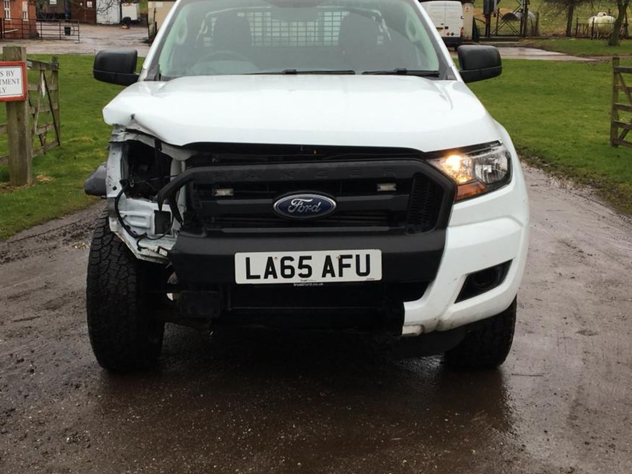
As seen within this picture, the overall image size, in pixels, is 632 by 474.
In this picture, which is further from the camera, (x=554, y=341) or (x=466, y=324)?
(x=554, y=341)

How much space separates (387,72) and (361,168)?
60.9 inches

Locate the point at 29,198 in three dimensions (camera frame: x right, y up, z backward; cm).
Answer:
(-323, 43, -959)

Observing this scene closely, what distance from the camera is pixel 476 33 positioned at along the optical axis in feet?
184

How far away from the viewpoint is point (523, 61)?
3667cm

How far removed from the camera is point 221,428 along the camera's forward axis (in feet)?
12.7

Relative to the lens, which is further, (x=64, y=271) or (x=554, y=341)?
(x=64, y=271)

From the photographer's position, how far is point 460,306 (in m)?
3.81

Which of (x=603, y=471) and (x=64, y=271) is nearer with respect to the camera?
(x=603, y=471)

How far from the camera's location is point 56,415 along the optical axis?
13.1 ft

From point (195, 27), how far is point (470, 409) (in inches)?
112

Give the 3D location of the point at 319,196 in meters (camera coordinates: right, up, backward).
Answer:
(0.02, 0.17, -3.68)

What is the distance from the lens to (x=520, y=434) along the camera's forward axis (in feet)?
12.7

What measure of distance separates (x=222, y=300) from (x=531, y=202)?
6699 mm

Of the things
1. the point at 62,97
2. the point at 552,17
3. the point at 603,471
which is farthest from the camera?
the point at 552,17

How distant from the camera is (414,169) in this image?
12.0ft

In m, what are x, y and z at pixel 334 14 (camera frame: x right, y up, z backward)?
(0.11, 1.39, -5.38)

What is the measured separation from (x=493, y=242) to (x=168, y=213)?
56.5 inches

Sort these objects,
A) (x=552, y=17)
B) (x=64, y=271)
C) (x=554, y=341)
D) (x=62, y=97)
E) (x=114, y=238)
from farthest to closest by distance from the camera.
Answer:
(x=552, y=17)
(x=62, y=97)
(x=64, y=271)
(x=554, y=341)
(x=114, y=238)

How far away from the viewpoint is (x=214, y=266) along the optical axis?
11.8 ft

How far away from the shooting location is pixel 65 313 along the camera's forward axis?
18.5 ft

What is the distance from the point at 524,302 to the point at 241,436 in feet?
9.08

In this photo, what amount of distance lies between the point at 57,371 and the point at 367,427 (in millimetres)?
1728
